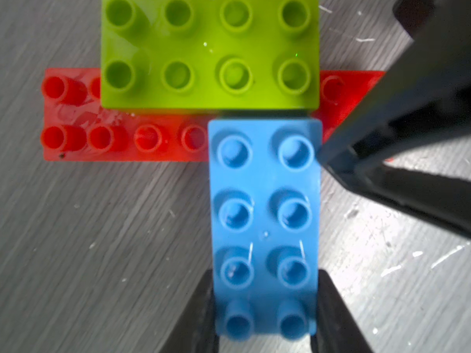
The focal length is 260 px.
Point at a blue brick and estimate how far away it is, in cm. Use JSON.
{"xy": [265, 171], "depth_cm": 7.5}
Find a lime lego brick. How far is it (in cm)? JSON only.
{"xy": [211, 53], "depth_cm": 7.4}
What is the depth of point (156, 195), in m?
0.112
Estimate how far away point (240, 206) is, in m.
0.076
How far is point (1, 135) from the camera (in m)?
0.111
